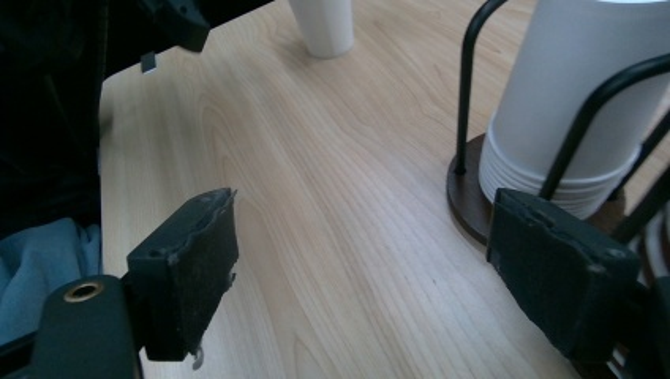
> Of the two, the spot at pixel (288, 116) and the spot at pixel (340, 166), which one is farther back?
The spot at pixel (288, 116).
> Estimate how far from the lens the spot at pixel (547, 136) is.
0.16 meters.
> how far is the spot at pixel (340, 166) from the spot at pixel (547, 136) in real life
0.16 meters.
